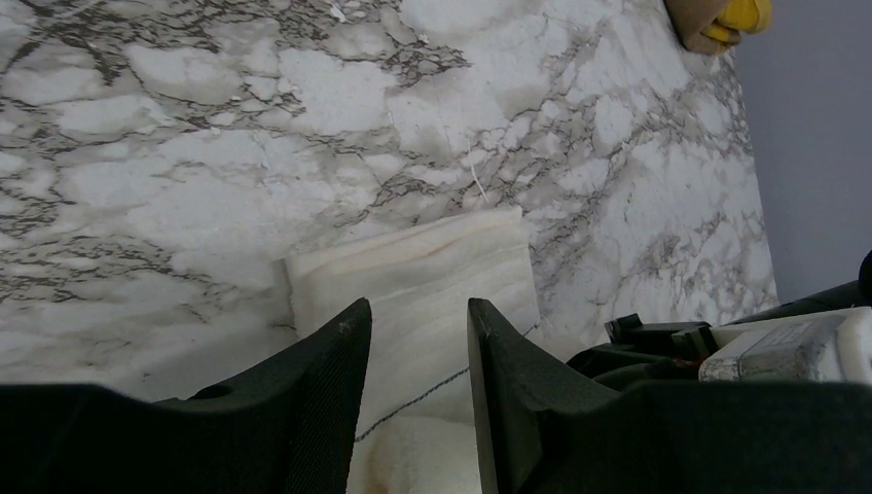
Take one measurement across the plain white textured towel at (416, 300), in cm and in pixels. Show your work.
Real size ≈ 7.8 cm
Opposite edges: (400, 231), (437, 383)
Size in the image = sqrt((437 - 400)^2 + (383 - 231)^2) = 156 px
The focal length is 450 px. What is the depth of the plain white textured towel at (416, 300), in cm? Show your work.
Distance = focal length * real size / size in the image = 450 * 7.8 / 156 = 22.5 cm
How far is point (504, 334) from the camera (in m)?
0.109
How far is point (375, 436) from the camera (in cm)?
19.9
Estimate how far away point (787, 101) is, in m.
0.622
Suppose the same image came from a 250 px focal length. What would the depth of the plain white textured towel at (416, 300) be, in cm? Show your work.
Distance = focal length * real size / size in the image = 250 * 7.8 / 156 = 12.5 cm
